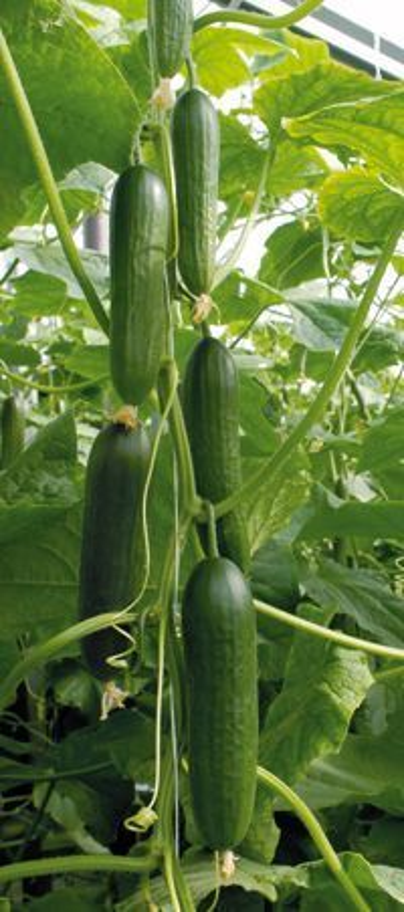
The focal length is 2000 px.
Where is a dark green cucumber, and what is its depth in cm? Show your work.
Position in the image: (221, 701)
Edge pixels: (217, 557), (225, 848)
Size in pixels = √((225 - 217)² + (848 - 557)²) = 291 px
Real size ≈ 16.5 cm
Distance = focal length · real size / size in pixels = 2000 · 16.5 / 291 = 113.4 cm
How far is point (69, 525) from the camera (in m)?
1.41
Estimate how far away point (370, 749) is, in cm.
154.3
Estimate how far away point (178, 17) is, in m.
1.17
